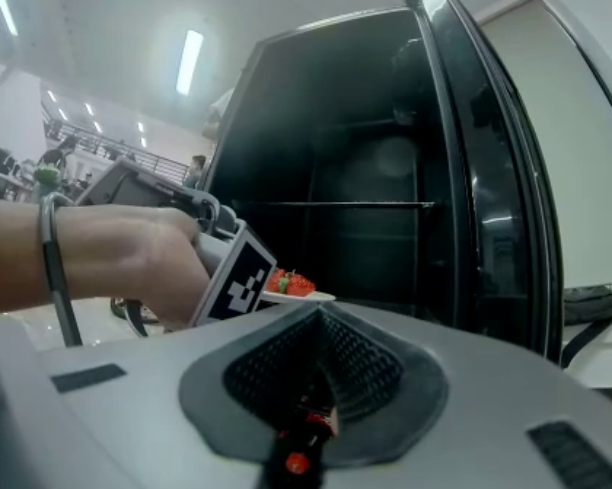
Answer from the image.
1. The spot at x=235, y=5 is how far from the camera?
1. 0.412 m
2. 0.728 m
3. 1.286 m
3
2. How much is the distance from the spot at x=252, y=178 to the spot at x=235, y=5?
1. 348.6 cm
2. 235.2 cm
2
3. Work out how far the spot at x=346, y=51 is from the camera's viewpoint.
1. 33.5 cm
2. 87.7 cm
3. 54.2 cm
1
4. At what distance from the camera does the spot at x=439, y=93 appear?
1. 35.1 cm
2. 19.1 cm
2
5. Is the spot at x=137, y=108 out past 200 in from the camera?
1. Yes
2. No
2
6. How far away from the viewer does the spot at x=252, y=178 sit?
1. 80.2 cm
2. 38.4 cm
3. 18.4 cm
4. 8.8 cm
2
